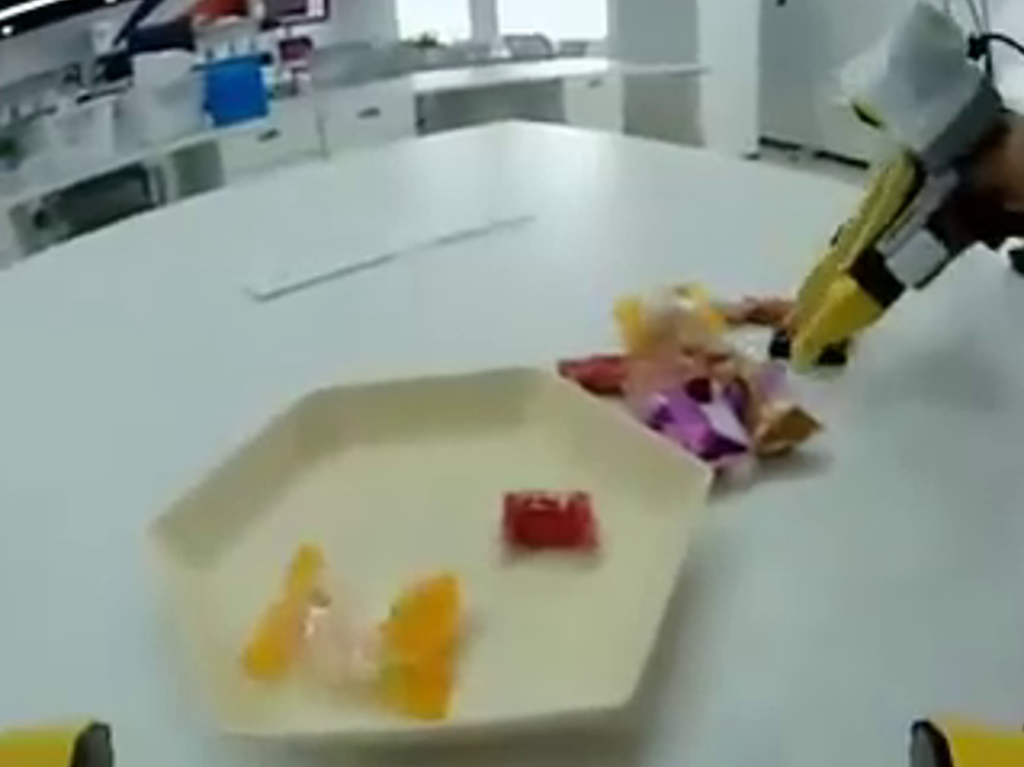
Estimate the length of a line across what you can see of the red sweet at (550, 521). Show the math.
Physical size ≈ 3.7 cm
Edge pixels: (502, 521), (595, 521)
Size in the image = 595 - 502 = 93 px
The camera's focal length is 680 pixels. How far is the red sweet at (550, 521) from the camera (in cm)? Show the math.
Distance from the camera = focal length × physical size / size in the image = 680 × 3.7 / 93 = 27.1 cm
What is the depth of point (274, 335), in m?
0.48
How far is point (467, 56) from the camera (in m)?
4.26
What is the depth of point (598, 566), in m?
0.26
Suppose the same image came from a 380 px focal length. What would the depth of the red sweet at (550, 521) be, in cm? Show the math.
Distance from the camera = focal length × physical size / size in the image = 380 × 3.7 / 93 = 15.1 cm
